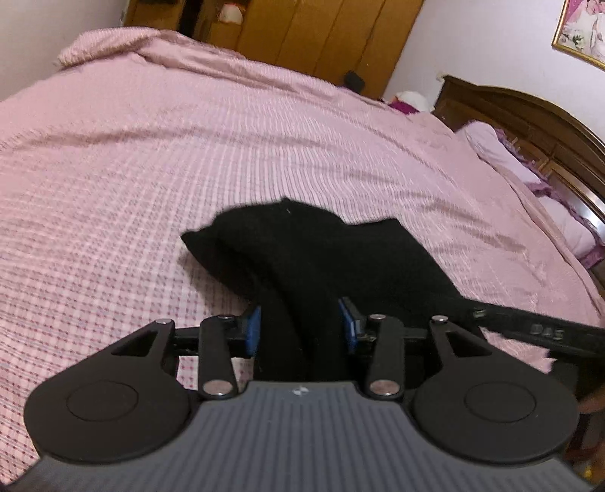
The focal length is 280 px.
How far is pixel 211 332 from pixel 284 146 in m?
0.43

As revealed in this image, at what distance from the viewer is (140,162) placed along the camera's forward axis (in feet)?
0.96

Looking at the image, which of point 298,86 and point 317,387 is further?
point 298,86

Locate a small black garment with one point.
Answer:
(302, 258)

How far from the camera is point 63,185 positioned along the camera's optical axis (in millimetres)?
219

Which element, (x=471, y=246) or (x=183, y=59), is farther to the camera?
(x=183, y=59)

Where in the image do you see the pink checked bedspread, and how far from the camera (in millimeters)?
[150,159], 305 millimeters

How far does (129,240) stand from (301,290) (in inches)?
5.91

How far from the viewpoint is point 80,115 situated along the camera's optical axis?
334mm

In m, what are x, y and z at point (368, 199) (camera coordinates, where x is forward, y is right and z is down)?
(0.421, 0.101, -0.059)

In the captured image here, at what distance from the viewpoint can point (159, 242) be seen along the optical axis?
0.693 feet

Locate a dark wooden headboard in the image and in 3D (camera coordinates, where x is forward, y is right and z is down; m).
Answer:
(529, 113), at (1.135, 1.341, -0.734)

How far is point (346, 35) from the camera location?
2306mm

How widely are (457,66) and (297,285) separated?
2571mm

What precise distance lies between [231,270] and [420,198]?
0.45 meters

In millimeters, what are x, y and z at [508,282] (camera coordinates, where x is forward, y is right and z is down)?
(410, 375, 80)

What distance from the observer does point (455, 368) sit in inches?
2.44

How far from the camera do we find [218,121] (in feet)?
1.52

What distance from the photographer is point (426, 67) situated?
84.32 inches

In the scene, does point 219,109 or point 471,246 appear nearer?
point 471,246
